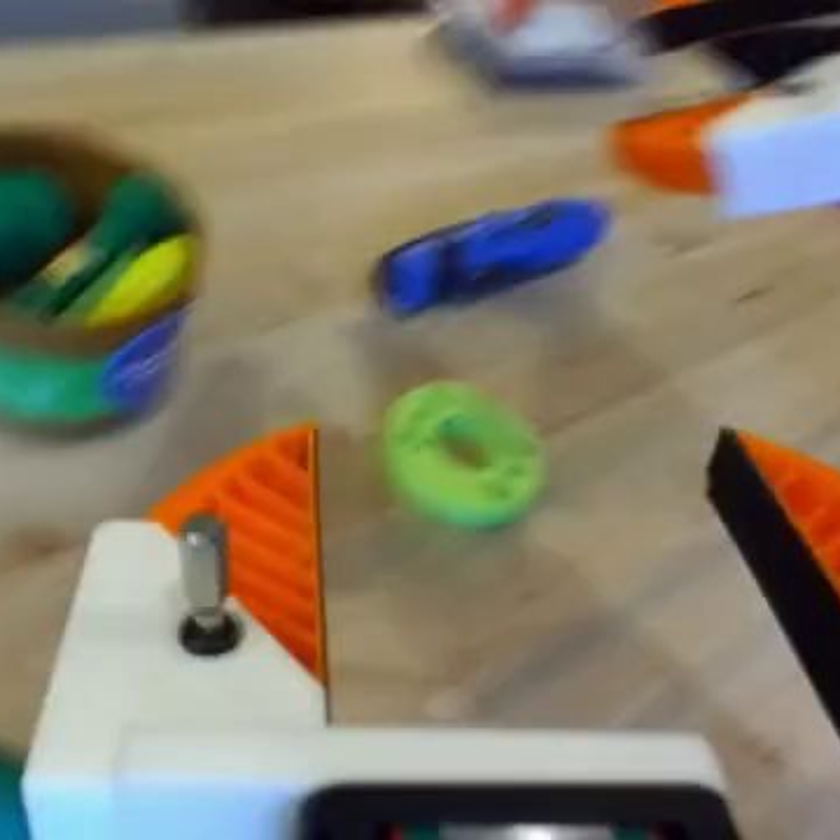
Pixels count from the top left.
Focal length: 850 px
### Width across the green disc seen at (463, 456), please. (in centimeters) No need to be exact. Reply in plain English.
Edge to edge, the green disc seen at (463, 456) spans 9 cm.

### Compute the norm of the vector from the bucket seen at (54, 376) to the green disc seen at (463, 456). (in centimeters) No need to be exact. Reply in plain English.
The direct distance between the bucket seen at (54, 376) and the green disc seen at (463, 456) works out to 23 cm.

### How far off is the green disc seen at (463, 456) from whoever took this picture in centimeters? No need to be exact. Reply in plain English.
The scene depth at the green disc seen at (463, 456) is 48 cm.

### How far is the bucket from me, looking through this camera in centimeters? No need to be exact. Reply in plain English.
The depth of the bucket is 37 cm.

